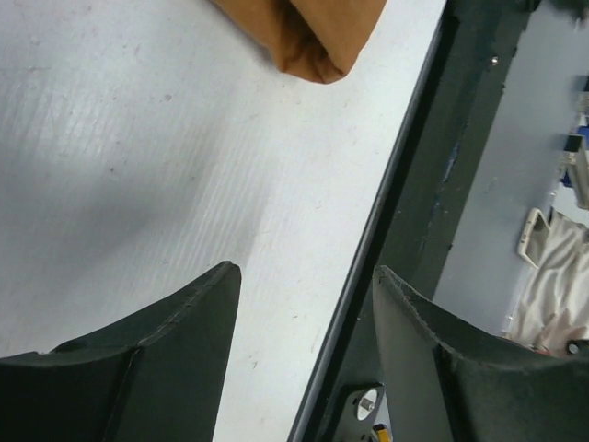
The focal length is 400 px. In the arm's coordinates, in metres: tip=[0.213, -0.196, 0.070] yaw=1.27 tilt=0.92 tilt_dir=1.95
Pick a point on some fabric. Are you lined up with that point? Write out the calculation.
Fabric: at (286, 31)
Going straight down, the gripper lands at: (209, 226)
Offset right in the image ≈ 0.040 m
Offset up in the image ≈ 0.088 m
Image right, in the arm's axes = (cos(yaw), sin(yaw)) = (cos(1.27), sin(1.27)) = (0.296, 0.955)
Image up, in the arm's axes = (-sin(yaw), cos(yaw)) = (-0.955, 0.296)
Move = offset right × image right + offset up × image up = 0.040 × (0.296, 0.955) + 0.088 × (-0.955, 0.296) = (-0.072, 0.064) m
New position = tip + move = (0.213, -0.196) + (-0.072, 0.064) = (0.141, -0.132) m
Length of the move = √((-0.072)² + 0.064²) = 0.096 m
Lined up (within 0.02 m)? 0.096 ≥ 0.02, so no
